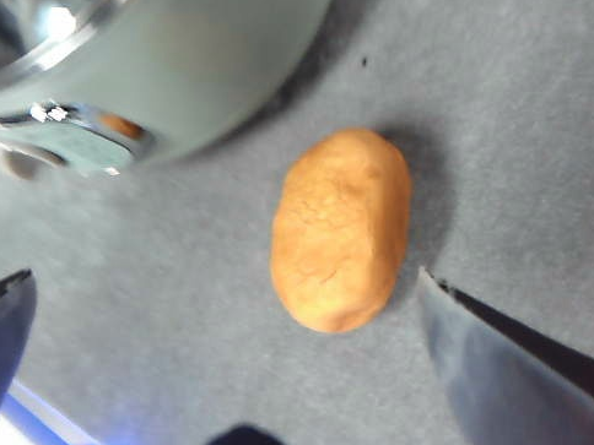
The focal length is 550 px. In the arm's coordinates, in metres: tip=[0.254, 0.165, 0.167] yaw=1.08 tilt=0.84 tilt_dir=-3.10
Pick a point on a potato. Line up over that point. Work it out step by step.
Potato: pixel (341, 220)
Spot straight below the gripper: (395, 327)
Error right in the image ≈ -0.007 m
Error up in the image ≈ 0.041 m
Image right, in the arm's axes = (cos(yaw), sin(yaw)) = (cos(1.08), sin(1.08)) = (0.471, 0.882)
Image up, in the arm's axes = (-sin(yaw), cos(yaw)) = (-0.882, 0.471)
Move = error right × image right + error up × image up = -0.007 × (0.471, 0.882) + 0.041 × (-0.882, 0.471) = (-0.039, 0.013) m
Goal = tip + move = (0.254, 0.165) + (-0.039, 0.013) = (0.215, 0.178) m
Distance to move = √((-0.039)² + 0.013²) = 0.041 m
Lined up already (within 0.02 m)? 0.041 ≥ 0.02, so no
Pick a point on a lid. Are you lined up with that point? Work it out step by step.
Lid: pixel (14, 11)
Spot straight below the gripper: (395, 327)
Error right in the image ≈ -0.214 m
Error up in the image ≈ 0.200 m
Image right, in the arm's axes = (cos(yaw), sin(yaw)) = (cos(1.08), sin(1.08)) = (0.471, 0.882)
Image up, in the arm's axes = (-sin(yaw), cos(yaw)) = (-0.882, 0.471)
Move = error right × image right + error up × image up = -0.214 × (0.471, 0.882) + 0.200 × (-0.882, 0.471) = (-0.277, -0.095) m
Goal = tip + move = (0.254, 0.165) + (-0.277, -0.095) = (-0.023, 0.070) m
Distance to move = √((-0.277)² + (-0.095)²) = 0.293 m
Lined up (within 0.02 m)? 0.293 ≥ 0.02, so no
